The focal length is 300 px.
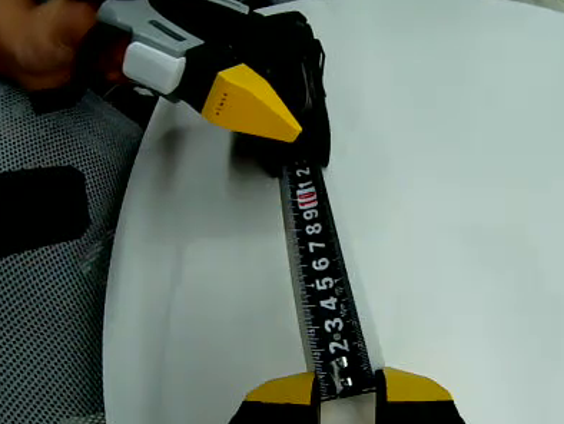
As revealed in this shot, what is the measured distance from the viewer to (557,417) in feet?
0.240

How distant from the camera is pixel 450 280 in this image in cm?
12.8

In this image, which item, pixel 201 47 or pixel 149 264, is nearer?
pixel 201 47

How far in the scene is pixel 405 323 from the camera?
0.124m

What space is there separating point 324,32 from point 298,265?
0.320 metres

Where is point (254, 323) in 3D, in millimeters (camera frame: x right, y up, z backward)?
(-15, -54, -143)

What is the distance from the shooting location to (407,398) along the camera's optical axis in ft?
0.242

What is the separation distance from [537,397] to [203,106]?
0.728 feet

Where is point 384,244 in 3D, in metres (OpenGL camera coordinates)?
(0.052, -0.017, -0.147)

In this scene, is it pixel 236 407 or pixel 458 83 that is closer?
pixel 236 407

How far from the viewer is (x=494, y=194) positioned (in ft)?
0.473

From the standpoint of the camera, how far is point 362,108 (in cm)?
20.4

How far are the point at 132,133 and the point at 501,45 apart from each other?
400 millimetres

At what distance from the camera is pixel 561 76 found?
0.184 m

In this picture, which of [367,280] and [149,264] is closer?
[367,280]

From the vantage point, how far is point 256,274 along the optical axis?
156 mm

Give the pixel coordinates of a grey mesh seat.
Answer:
[3, 331]

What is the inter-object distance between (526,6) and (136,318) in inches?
24.68
